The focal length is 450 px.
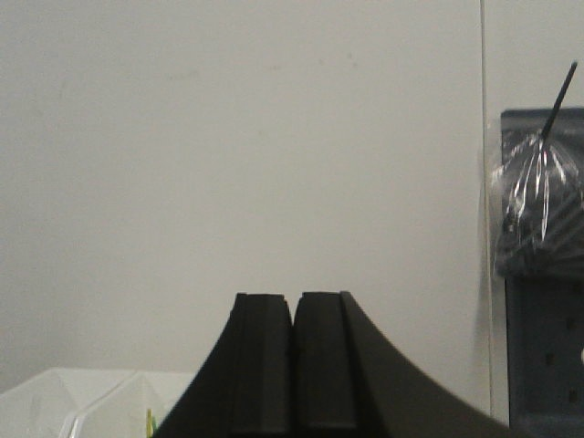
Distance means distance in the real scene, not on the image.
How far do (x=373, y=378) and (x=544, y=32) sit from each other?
2.979ft

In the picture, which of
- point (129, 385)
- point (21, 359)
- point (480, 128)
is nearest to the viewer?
point (129, 385)

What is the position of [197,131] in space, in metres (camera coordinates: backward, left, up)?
(-0.853, 0.180, 0.139)

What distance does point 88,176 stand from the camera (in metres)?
0.87

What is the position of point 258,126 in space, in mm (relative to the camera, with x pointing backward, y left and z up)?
(-843, 64, 148)

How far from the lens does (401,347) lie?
0.79 metres

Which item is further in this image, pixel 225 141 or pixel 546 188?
pixel 225 141

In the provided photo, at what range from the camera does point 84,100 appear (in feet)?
2.88

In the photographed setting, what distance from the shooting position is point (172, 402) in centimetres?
75.6

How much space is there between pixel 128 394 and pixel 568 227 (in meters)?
0.73

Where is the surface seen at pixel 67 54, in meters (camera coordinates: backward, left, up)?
(-0.883, 0.438, 0.294)

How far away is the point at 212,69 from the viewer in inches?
33.65

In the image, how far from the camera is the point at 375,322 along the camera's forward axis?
78.7 centimetres

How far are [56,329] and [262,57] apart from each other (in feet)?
2.12

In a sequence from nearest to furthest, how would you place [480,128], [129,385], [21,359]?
[129,385] → [480,128] → [21,359]

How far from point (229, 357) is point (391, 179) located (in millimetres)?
759

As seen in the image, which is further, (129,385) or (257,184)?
(257,184)

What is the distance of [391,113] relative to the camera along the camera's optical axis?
821 mm

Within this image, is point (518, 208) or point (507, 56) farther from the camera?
point (507, 56)

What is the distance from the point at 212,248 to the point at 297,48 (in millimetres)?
405

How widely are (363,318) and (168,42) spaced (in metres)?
0.87

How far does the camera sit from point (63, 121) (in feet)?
2.88

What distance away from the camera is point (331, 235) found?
2.695 ft
